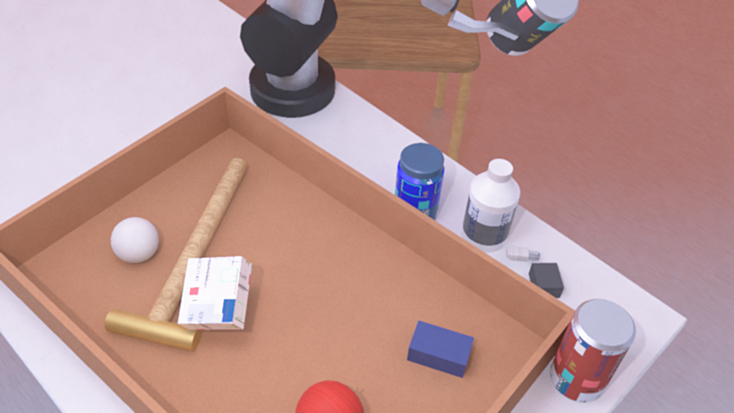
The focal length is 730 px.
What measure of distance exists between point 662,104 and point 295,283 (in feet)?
5.95

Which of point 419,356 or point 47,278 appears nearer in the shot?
point 419,356

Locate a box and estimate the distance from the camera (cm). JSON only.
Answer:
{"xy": [215, 293], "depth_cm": 83.6}

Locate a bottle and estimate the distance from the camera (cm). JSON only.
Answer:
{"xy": [491, 207], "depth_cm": 92.5}

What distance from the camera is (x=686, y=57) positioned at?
8.314 feet

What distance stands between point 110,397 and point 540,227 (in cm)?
60.1

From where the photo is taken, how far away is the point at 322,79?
3.846 feet

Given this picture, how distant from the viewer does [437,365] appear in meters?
0.86

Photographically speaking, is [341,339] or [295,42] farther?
[295,42]

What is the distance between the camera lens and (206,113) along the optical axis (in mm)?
1076

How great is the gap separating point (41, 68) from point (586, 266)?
0.93m

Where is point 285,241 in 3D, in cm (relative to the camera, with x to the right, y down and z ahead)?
(-11.0, 4.7, 98.8)

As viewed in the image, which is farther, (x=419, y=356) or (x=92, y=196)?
(x=92, y=196)

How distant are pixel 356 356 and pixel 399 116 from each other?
147.4cm

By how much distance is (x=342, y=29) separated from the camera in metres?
1.78

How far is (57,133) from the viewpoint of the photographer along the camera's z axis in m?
1.12

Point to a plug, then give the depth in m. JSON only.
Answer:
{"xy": [522, 254], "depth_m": 0.974}

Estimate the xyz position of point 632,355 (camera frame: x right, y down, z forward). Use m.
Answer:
(0.325, 0.182, 0.892)

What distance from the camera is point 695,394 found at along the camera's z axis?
166.4 centimetres

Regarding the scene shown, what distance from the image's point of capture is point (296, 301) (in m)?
0.92

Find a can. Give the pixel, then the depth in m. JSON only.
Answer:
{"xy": [591, 350], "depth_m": 0.766}
